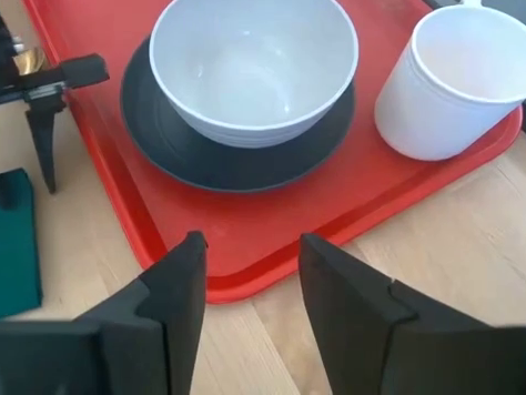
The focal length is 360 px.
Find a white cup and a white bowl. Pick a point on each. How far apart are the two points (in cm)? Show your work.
White cup: pixel (459, 78), depth ≈ 26.2 cm
White bowl: pixel (254, 62), depth ≈ 32.2 cm
Difference across the image ≈ 14.8 cm
Depth difference = 32.2 − 26.2 = 6.0 cm
Straight-line distance = √(difference across the image² + depth difference²) = √(14.8² + 6.0²) = 16.0 cm
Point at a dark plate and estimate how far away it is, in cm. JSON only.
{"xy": [155, 141], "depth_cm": 29.8}
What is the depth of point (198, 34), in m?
0.30
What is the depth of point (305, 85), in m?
0.30
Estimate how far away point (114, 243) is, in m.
0.29
